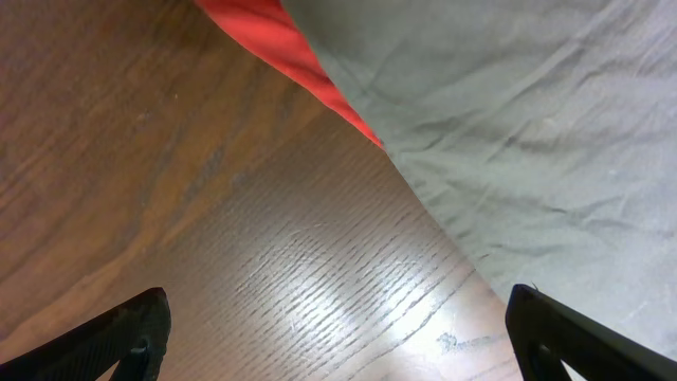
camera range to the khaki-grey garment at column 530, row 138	20.2 centimetres.
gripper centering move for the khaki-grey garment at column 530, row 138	Right 11.5 centimetres, up 1.5 centimetres.
